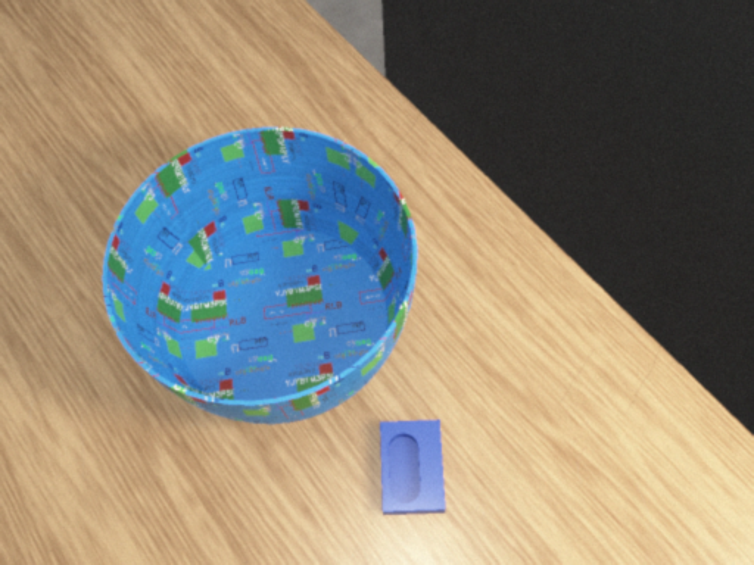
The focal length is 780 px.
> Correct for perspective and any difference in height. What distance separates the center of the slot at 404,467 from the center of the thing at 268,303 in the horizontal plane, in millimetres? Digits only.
168
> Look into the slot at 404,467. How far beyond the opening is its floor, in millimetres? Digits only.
9
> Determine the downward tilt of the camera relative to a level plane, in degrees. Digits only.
63
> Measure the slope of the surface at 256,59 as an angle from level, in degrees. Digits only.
0
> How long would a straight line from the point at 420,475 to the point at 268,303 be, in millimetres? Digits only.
201
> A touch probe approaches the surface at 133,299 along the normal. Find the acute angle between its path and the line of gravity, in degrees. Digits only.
81
